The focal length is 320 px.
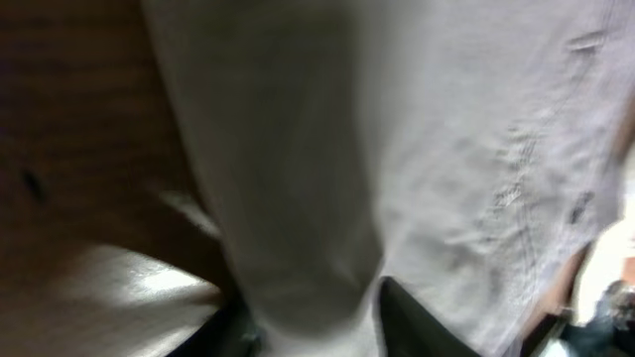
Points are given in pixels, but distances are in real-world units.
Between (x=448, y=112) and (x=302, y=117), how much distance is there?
0.206 ft

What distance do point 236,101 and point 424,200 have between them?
0.082 m

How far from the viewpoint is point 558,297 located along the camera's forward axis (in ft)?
1.571

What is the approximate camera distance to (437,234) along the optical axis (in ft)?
0.440

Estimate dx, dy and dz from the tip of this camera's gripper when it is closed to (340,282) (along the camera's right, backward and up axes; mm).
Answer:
(7, -7, 1)

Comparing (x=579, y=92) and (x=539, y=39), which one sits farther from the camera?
(x=579, y=92)

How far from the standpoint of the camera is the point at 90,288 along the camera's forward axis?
66mm

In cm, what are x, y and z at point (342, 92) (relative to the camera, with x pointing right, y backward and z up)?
(0.6, -8.2, 2.2)

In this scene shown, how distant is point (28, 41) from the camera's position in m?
0.047

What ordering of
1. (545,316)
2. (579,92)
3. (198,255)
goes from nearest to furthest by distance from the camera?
(198,255) < (579,92) < (545,316)

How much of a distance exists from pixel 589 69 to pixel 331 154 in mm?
194

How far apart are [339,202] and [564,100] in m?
0.163

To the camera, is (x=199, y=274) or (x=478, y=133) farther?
(x=478, y=133)

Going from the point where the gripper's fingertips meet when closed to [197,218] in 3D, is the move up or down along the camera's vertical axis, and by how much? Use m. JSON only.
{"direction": "up", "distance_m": 0.025}

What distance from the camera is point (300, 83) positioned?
0.242 feet

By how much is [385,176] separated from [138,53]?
0.074 meters

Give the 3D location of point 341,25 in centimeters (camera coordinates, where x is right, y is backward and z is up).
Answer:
(0.5, -7.4, 3.6)

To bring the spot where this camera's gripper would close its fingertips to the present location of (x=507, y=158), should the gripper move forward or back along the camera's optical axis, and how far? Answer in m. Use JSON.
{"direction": "forward", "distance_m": 0.061}

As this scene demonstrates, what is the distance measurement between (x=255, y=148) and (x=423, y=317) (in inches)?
2.03

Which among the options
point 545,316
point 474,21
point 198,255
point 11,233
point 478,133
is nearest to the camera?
point 11,233

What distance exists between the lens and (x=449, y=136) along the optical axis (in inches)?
4.70

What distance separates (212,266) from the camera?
0.081 m

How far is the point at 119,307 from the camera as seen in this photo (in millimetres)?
71

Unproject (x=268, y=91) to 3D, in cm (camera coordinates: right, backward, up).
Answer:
(-1.1, -7.0, 1.9)

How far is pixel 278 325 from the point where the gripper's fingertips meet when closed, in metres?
0.017

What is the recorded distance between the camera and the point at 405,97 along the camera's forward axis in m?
0.097

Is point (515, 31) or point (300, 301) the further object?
point (515, 31)
